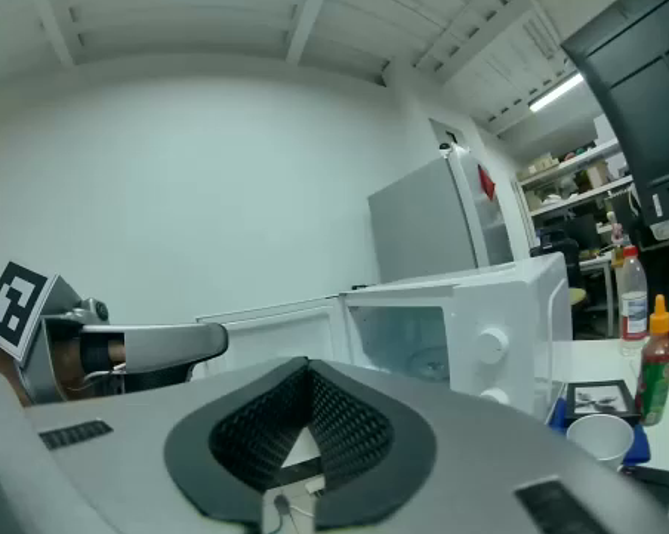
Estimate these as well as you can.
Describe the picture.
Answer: A wide-angle view from a robot's gripper shows an open white microwave, with a fridge behind it, bottles and a cup on a white table to the right, and part of another robot arm on the left.
Tell me how far into the scene the microwave at (477, 327) sits, measured from the camera.
Answer: Roughly 26.0 cm.
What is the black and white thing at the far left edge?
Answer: A square printed marker
What's the length of the vector from the point at (505, 170) to the point at (290, 219)?
Answer: Roughly 322.5 cm.
